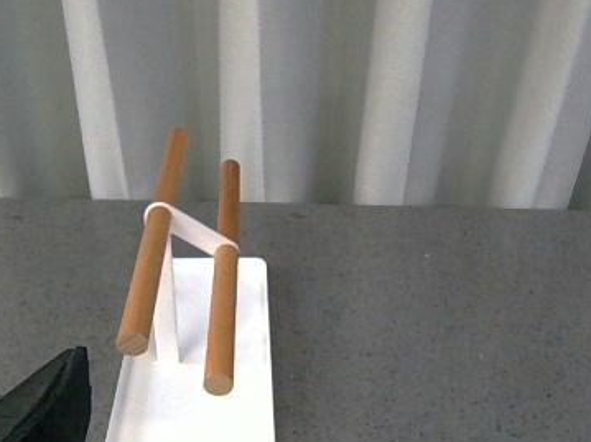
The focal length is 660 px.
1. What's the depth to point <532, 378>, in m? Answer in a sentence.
The camera is separated from point <532, 378> by 0.489 metres.
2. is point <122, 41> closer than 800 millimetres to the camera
Yep
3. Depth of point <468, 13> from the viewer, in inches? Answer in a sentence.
The camera sees point <468, 13> at a depth of 24.7 inches.
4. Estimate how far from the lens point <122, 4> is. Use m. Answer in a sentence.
In camera coordinates, point <122, 4> has a depth of 0.594 metres.
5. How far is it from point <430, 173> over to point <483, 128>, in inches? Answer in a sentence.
Point <430, 173> and point <483, 128> sit about 3.0 inches from each other.
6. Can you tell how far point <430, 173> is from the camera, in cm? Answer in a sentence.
The range from the camera to point <430, 173> is 71.1 centimetres.
